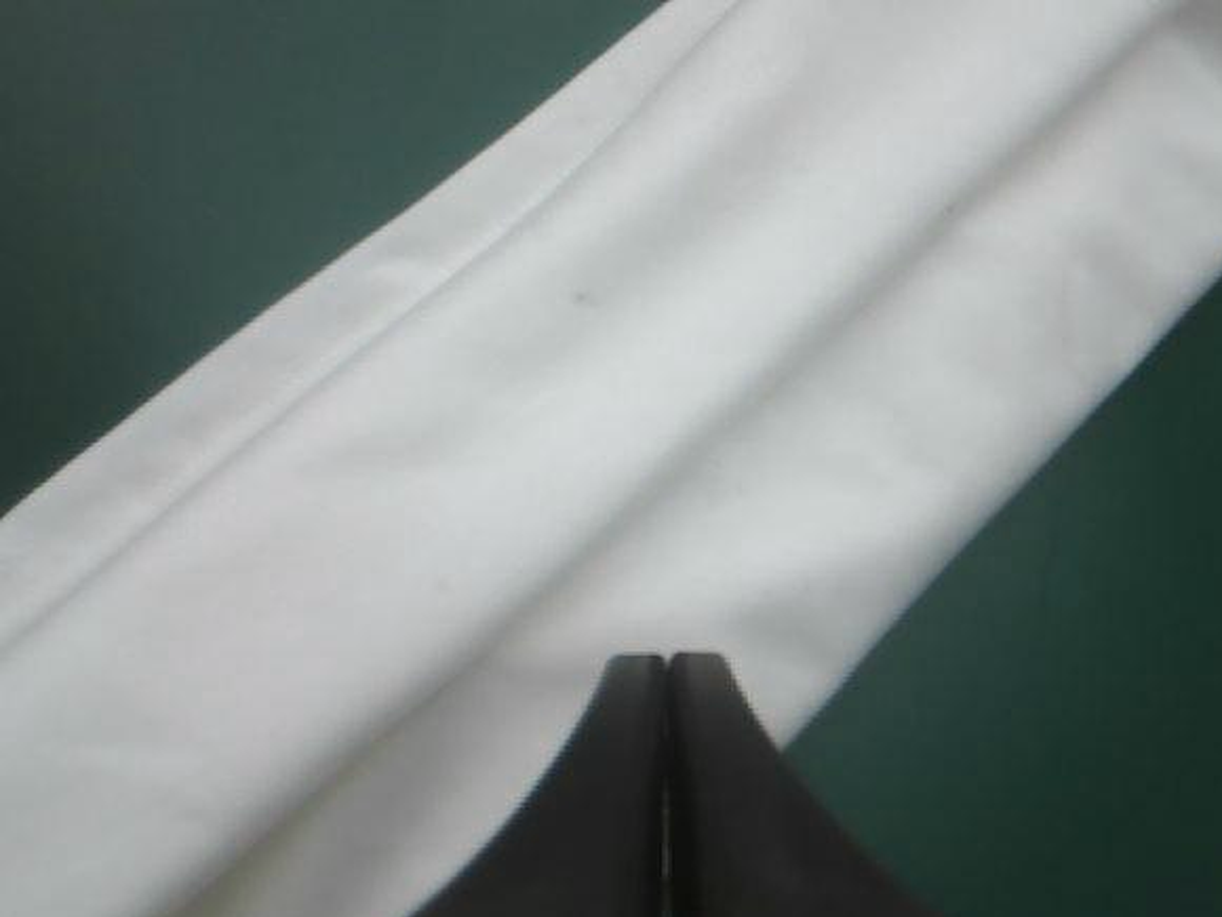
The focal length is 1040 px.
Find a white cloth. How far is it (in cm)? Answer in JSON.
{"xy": [845, 357], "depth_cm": 22.5}
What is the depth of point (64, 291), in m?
0.209
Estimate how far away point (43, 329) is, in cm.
20.7
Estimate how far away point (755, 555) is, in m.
0.214
